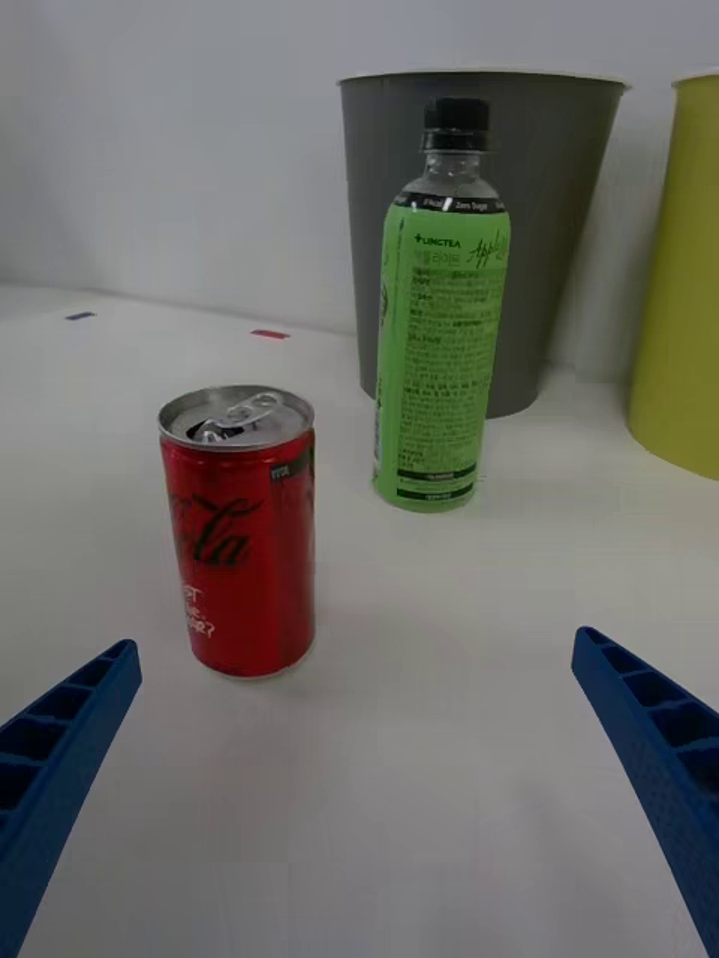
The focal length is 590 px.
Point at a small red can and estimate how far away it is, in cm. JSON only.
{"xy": [238, 551], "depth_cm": 19.5}
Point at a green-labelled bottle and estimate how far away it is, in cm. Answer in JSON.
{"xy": [438, 307], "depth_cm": 28.0}
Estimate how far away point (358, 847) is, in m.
0.176
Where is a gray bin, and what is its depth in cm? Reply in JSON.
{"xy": [554, 225], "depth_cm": 39.1}
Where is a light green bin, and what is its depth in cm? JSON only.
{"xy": [682, 286], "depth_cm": 36.6}
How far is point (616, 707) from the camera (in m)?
0.122
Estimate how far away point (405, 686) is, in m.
0.230
